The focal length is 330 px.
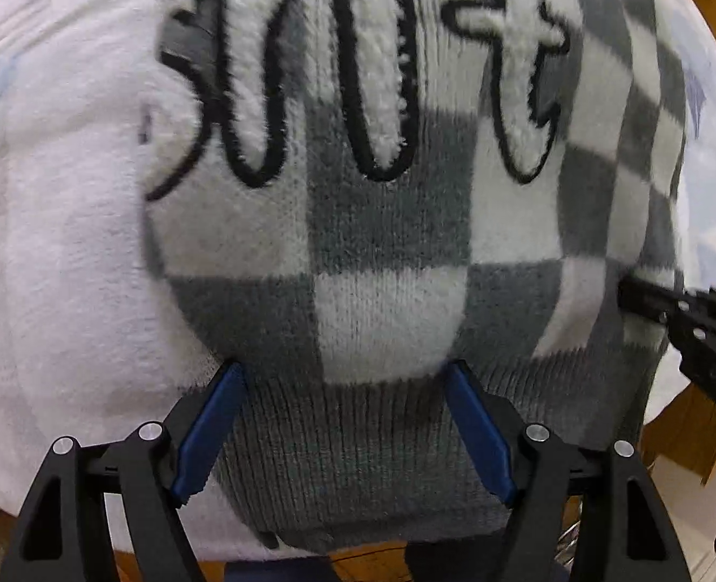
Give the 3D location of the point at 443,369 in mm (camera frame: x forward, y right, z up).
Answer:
(135, 36, -33)

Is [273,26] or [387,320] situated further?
[387,320]

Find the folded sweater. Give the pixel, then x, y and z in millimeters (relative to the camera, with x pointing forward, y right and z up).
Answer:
(389, 235), at (116, 11, 19)

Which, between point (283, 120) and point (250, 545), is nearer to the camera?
point (283, 120)

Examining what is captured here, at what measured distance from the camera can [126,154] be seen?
0.352 feet

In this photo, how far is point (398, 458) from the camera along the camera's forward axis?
14.7 cm

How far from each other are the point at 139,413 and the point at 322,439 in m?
0.088

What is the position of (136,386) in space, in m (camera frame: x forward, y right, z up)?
(0.123, -0.101, -0.045)

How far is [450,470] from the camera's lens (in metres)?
0.152

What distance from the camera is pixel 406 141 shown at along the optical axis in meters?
0.104

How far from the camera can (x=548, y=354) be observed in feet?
0.465

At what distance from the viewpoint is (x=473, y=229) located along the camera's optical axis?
0.118m

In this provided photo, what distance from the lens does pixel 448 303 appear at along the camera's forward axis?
12.6cm

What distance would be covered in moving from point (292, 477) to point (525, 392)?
0.123 m

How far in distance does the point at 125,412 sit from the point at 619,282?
25.9 cm

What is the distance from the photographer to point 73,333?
0.380 feet

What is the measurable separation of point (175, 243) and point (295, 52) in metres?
0.083

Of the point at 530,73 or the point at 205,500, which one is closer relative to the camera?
the point at 530,73
